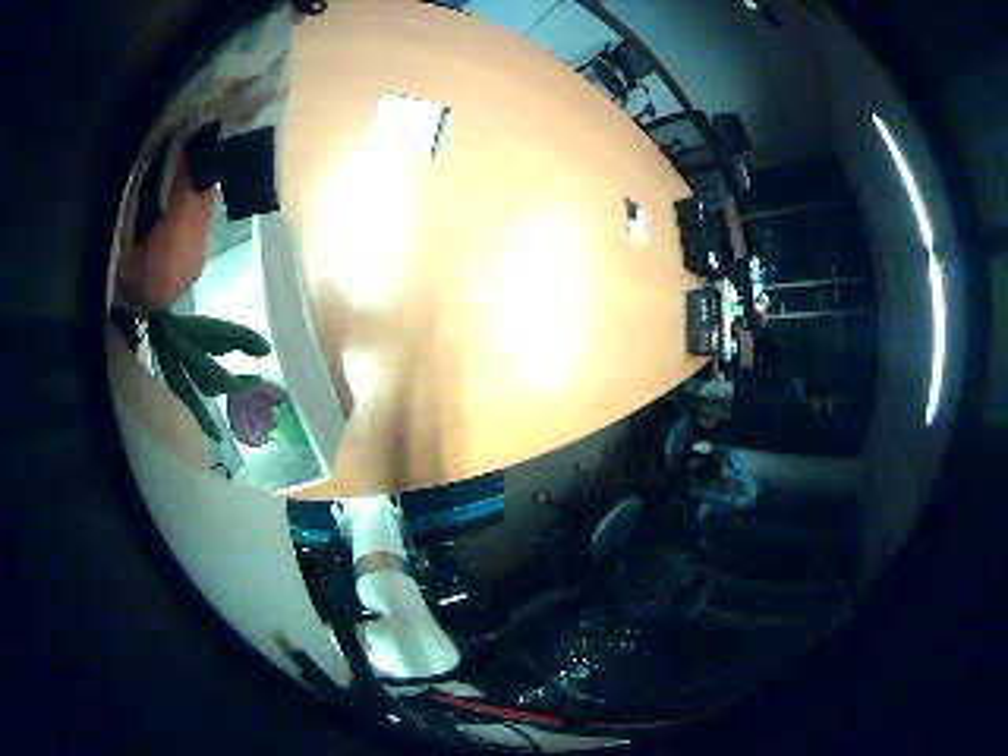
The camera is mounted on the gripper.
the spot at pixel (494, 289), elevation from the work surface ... 0.000 m
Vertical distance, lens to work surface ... 0.411 m
